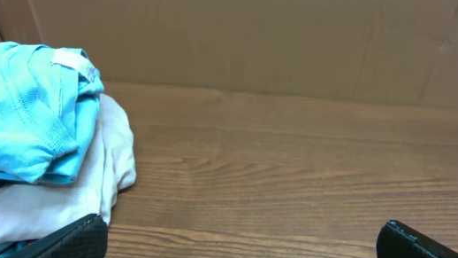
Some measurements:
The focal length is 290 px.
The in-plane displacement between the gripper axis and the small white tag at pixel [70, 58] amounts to 7.5 in to the left and 0.2 in up.
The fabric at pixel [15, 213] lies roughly 9.7 in from the fingertips.
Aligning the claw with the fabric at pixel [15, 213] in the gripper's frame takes 7.7 in to the left and 3.8 in down.
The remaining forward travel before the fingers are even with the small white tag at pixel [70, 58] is 9.5 in.
